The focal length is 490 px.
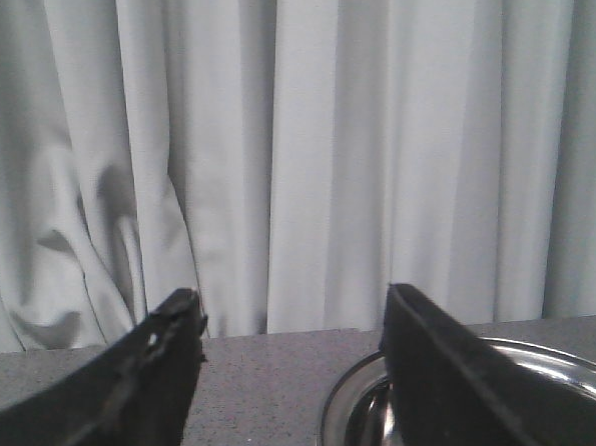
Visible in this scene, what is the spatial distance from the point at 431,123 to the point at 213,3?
11.96 inches

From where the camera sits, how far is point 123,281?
67.8 cm

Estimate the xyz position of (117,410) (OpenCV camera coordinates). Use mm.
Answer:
(-23, 24, 65)

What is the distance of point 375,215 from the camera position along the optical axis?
0.680m

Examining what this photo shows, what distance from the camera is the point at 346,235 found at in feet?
2.183

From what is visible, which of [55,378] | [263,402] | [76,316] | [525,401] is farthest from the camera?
[76,316]

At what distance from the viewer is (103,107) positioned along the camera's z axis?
23.28 inches

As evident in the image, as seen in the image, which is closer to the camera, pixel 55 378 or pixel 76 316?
pixel 55 378

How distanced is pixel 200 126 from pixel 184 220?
127 millimetres

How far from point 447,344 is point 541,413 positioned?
0.073ft

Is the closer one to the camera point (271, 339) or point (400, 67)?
point (400, 67)

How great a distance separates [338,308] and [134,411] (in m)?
0.644

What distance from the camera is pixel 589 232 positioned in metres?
0.727

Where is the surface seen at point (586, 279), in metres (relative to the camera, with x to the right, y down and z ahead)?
(0.426, 0.083, 0.748)

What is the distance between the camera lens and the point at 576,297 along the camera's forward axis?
0.762 m

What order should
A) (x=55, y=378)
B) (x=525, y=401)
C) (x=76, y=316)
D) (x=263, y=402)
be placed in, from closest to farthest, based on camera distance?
(x=525, y=401)
(x=263, y=402)
(x=55, y=378)
(x=76, y=316)

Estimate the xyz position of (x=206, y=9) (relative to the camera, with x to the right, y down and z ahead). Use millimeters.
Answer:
(-109, -255, 582)

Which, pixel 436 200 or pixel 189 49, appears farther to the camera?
pixel 436 200

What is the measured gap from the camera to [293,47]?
1.930 feet

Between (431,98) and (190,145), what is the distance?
12.35 inches

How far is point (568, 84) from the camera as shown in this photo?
668mm

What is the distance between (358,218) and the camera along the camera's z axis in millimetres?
666

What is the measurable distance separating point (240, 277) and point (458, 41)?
1.330ft
